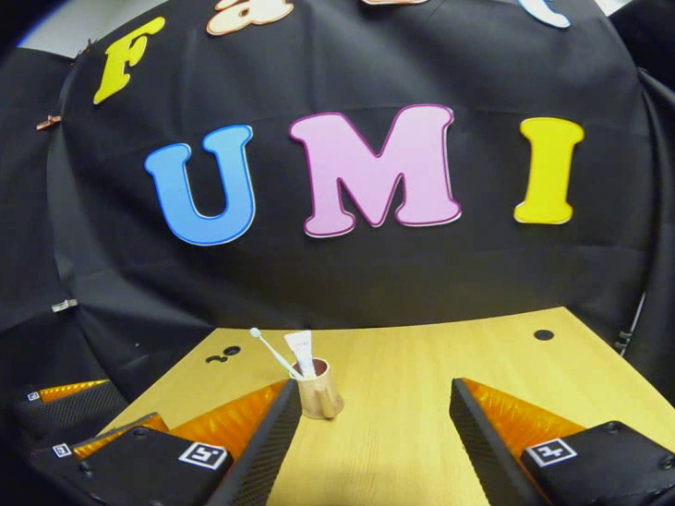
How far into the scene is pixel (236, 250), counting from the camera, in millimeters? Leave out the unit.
737
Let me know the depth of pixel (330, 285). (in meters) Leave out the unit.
0.763
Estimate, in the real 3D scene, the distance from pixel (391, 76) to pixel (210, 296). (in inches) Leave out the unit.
32.2
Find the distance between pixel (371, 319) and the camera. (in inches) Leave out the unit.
31.8
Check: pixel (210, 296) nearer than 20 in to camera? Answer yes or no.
No.
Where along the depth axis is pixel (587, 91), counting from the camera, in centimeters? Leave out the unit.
43.6
